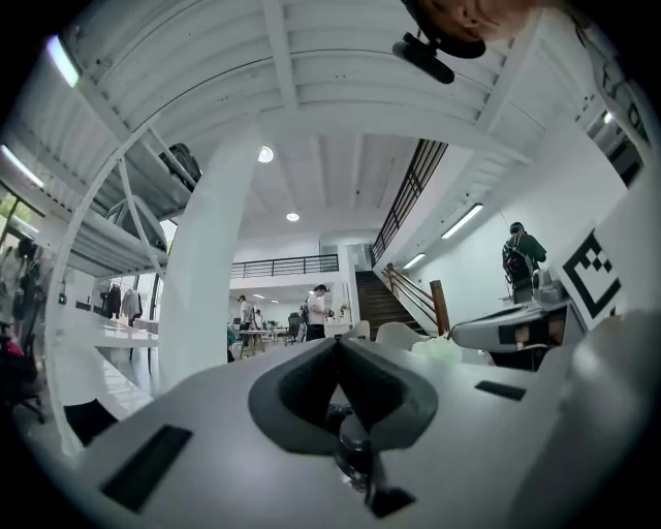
(1) Find the depth of point <319, 159>. Tell me briefly.
Solution: It's roughly 4.60 meters from the lens.
(2) Where along the depth axis is point <397, 151>, counting from the camera? Tell me briefly.
Solution: Maybe 4.23 meters.
(3) Can you tell me which is farther away, point <400, 300> or point <357, 306>? Tell me briefly.
Solution: Point <400, 300> is the more distant one.
(4) How far back from the lens is point <230, 218>? Tell me briefly.
Solution: Its depth is about 0.78 meters.
